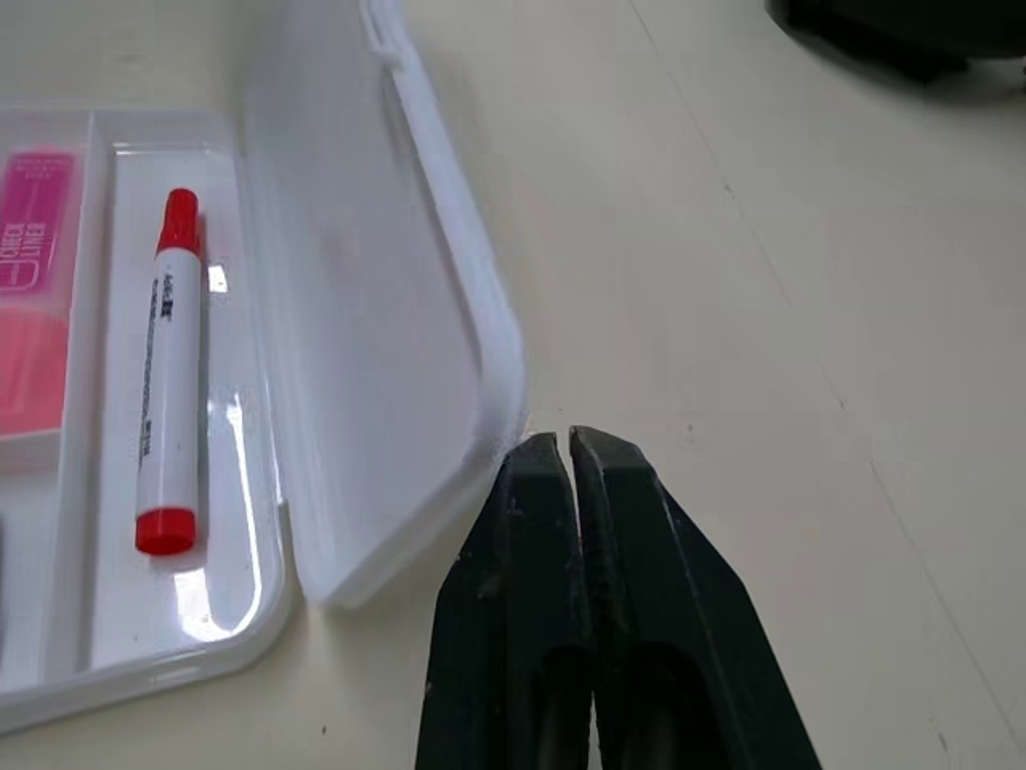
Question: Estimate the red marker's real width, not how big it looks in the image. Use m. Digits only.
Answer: 0.013

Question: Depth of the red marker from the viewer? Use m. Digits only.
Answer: 0.161

